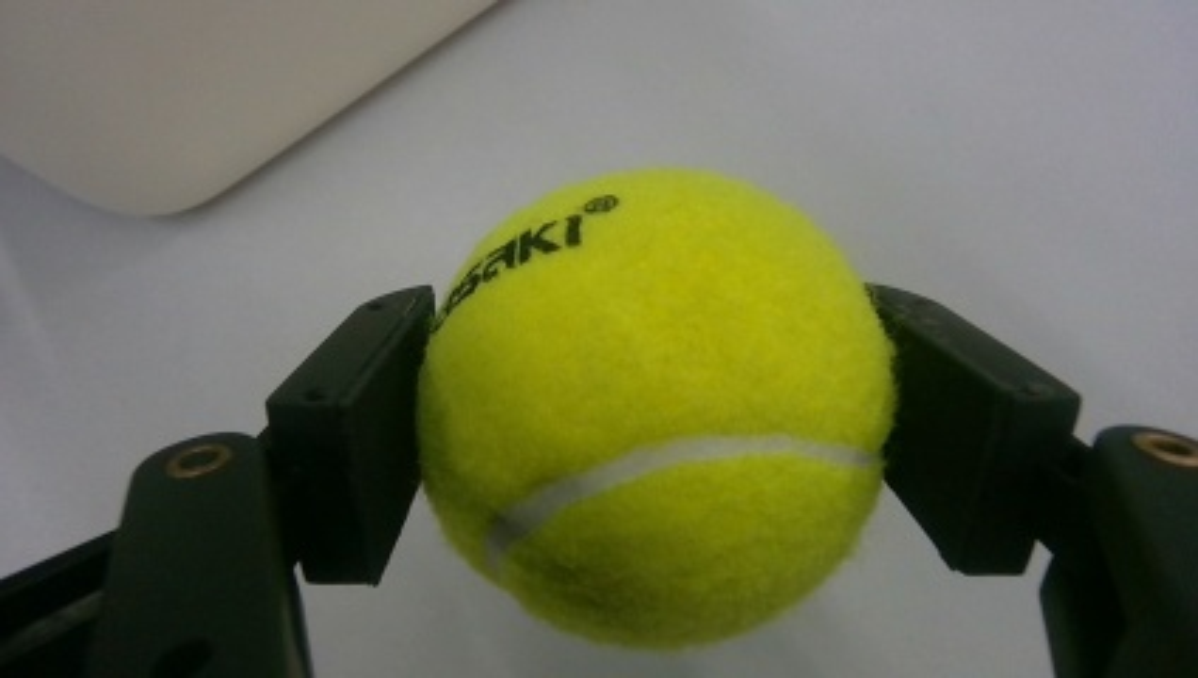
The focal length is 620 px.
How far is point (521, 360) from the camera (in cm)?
7.3
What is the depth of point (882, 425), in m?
0.079
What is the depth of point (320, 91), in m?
0.197
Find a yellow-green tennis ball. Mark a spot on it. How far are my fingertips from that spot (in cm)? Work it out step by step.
Where the fingertips would meet: pixel (646, 374), depth ≈ 11.2 cm
Yellow-green tennis ball: pixel (659, 388), depth ≈ 6.8 cm
Forward = object depth - fingertip depth = 6.8 - 11.2 = -4.4 cm
Right of the fingertips ≈ -0.2 cm
Down from the fingertips ≈ -0.1 cm
Straight-line distance = sqrt(forward^2 + right^2 + down^2) = sqrt((-4.4)^2 + (-0.2)^2 + (-0.1)^2) = 4.4 cm
